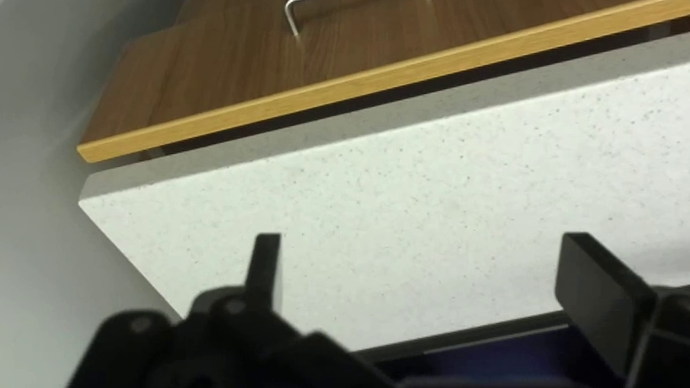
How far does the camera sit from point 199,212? 0.428 m.
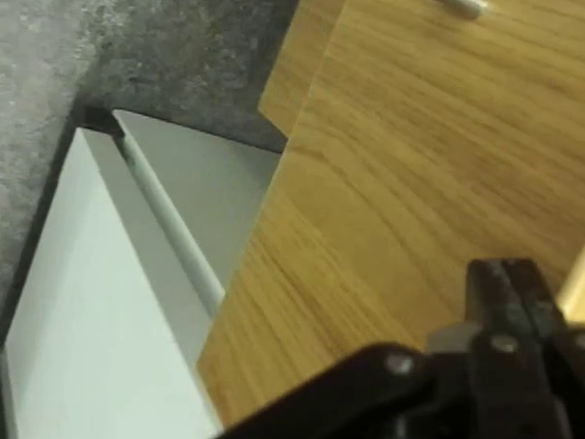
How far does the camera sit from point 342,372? 0.119 m.
